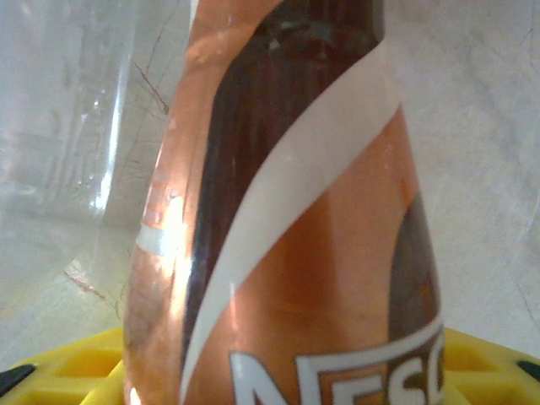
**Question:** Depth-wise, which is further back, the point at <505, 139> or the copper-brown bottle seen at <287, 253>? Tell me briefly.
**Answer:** Looks like the point at <505, 139>.

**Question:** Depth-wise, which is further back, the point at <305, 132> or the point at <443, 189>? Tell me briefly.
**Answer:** Looks like the point at <443, 189>.

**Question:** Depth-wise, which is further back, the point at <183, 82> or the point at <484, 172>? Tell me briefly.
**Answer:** Looks like the point at <484, 172>.

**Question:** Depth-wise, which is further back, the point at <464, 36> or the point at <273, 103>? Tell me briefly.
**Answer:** Looks like the point at <464, 36>.

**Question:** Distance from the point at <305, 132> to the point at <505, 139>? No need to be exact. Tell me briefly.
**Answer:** My estimate is 0.07 meters.

